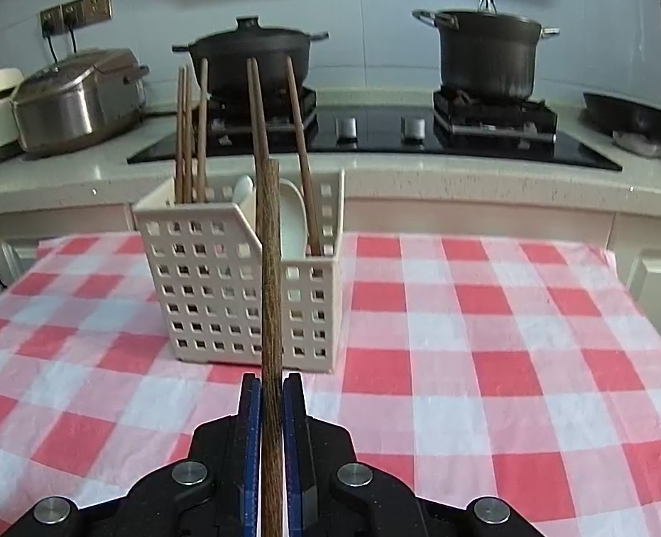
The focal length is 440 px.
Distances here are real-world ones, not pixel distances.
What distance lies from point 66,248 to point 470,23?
768 millimetres

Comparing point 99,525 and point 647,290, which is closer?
point 99,525

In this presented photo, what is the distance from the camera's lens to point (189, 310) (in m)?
0.336

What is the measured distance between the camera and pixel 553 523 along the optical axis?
21.9 centimetres

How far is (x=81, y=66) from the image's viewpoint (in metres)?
0.738

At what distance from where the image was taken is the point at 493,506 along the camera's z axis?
70mm

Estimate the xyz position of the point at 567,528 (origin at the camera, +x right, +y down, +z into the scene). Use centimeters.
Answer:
(15.8, 16.1, 21.4)

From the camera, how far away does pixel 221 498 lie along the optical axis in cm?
7.2

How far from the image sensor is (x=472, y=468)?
0.266 m

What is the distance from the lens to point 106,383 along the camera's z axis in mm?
338

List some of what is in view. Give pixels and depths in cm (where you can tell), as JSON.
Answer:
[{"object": "white perforated utensil basket", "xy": [225, 301], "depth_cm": 32.6}, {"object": "frying pan", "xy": [634, 114]}, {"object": "darker wooden chopstick", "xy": [270, 252]}]

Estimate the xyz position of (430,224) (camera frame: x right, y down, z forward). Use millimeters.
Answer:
(136, -59, 580)

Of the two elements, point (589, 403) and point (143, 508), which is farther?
point (589, 403)

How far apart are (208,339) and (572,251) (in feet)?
1.606

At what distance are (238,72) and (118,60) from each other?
0.358m

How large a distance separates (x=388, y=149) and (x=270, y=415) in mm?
545

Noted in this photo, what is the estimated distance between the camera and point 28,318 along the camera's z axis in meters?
0.425

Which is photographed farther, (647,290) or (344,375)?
(647,290)
